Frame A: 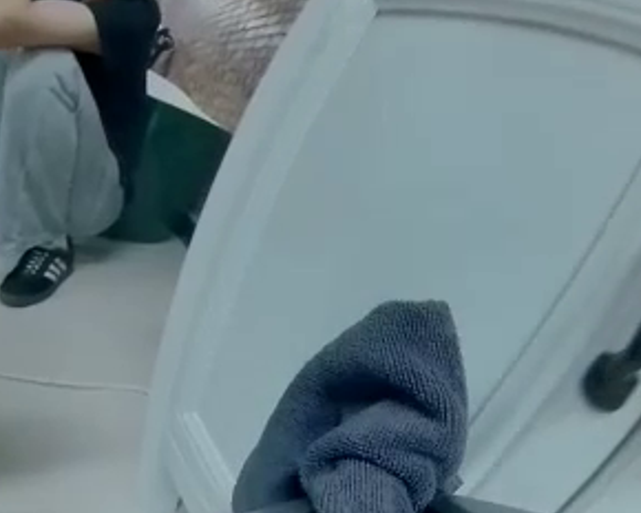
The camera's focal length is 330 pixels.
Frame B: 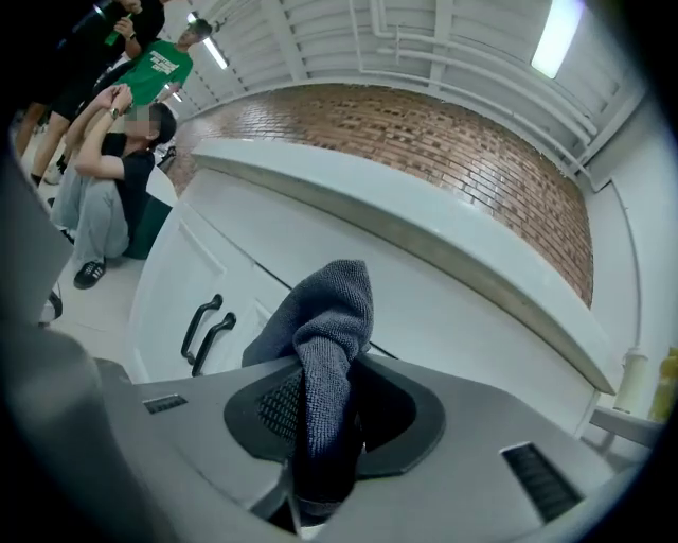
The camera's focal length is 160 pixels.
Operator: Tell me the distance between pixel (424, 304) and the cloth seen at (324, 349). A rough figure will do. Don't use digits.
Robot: four inches
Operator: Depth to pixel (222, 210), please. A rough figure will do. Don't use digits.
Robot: nine inches
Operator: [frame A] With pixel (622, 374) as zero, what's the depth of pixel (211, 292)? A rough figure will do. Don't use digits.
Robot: nine inches
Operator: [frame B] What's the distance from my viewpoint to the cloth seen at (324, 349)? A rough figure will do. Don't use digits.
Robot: three inches
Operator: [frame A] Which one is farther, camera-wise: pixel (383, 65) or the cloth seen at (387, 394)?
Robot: pixel (383, 65)
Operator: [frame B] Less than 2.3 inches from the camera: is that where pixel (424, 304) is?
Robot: no
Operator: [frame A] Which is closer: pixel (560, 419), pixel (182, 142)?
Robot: pixel (560, 419)
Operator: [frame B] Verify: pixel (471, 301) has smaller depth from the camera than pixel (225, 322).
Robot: yes
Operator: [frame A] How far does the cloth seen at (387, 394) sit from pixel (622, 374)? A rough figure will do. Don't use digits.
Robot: three inches
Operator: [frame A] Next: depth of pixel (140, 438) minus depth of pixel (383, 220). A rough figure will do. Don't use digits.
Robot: thirteen inches
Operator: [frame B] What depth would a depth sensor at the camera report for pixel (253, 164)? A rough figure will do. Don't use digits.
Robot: seven inches
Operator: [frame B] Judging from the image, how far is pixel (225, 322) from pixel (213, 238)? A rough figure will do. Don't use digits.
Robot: five inches
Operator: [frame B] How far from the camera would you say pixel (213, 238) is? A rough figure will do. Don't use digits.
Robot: eight inches
